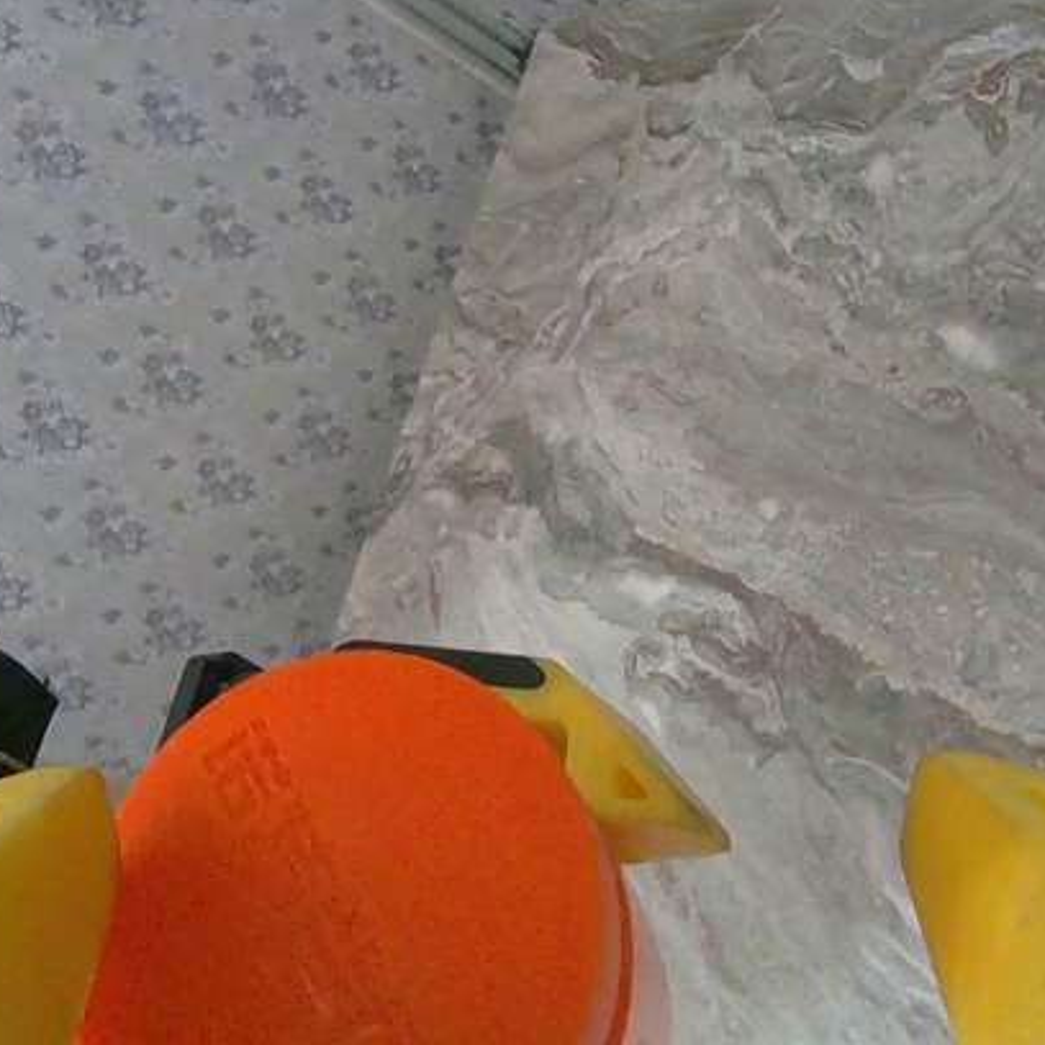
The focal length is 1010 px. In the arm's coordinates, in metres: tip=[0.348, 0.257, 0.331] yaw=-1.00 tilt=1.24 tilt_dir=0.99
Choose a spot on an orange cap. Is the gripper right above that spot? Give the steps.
Orange cap: pixel (353, 866)
Spot straight below the gripper: (510, 809)
Gap right in the picture ≈ -0.012 m
Gap up in the picture ≈ -0.004 m
Picture right, in the arm's axes = (cos(yaw), sin(yaw)) = (cos(-1.00), sin(-1.00)) = (0.540, -0.841)
Picture up, in the arm's axes = (-sin(yaw), cos(yaw)) = (0.841, 0.540)
Move = gap right * picture right + gap up * picture up = -0.012 * (0.540, -0.841) + (-0.004) * (0.841, 0.540) = (-0.010, 0.008) m
Target = tip + move = (0.348, 0.257) + (-0.010, 0.008) = (0.338, 0.265) m
Distance to move = sqrt((-0.010)^2 + 0.008^2) = 0.013 m
Lined up (within 0.02 m)? 0.013 < 0.02, so yes
